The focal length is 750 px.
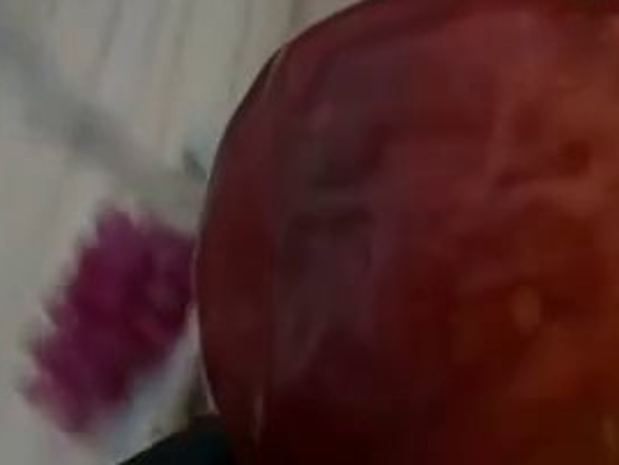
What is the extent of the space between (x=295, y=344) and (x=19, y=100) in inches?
19.22

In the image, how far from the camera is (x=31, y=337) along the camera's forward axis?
0.423m

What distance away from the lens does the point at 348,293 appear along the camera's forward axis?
6.7 centimetres

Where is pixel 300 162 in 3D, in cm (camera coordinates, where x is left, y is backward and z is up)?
(0.1, -7.1, 0.6)

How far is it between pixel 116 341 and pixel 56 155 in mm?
165

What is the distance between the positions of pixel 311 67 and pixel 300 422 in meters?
0.034

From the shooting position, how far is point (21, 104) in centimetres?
51.4

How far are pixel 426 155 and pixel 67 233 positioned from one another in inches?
16.27

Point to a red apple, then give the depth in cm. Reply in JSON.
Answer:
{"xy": [541, 318], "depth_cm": 6.0}

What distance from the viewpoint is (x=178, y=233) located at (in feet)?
1.240

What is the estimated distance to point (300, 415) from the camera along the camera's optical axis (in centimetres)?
7.1

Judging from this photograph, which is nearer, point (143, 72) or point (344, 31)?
point (344, 31)

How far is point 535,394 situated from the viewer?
0.061m

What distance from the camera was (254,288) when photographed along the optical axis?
0.074m

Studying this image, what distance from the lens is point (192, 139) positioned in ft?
1.520

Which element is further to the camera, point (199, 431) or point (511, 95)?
point (199, 431)

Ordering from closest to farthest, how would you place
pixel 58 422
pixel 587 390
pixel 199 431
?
1. pixel 587 390
2. pixel 199 431
3. pixel 58 422

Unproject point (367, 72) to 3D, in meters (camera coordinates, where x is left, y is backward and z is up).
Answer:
(-0.005, -0.069, 0.014)
